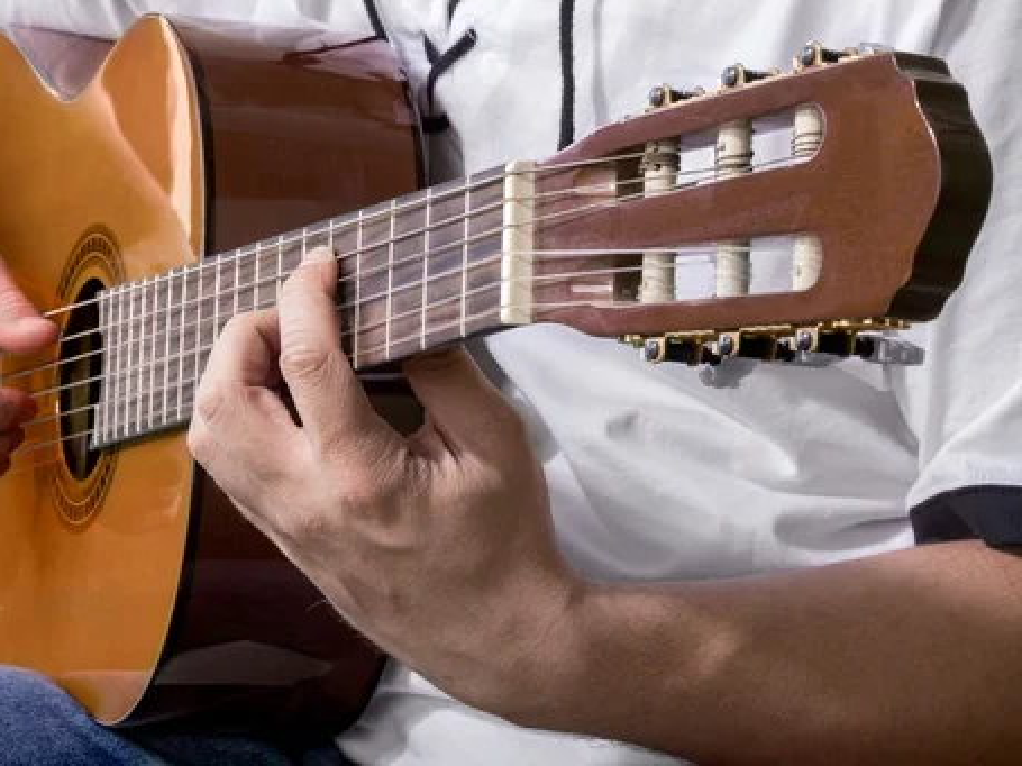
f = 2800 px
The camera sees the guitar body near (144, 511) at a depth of 1645 millimeters.
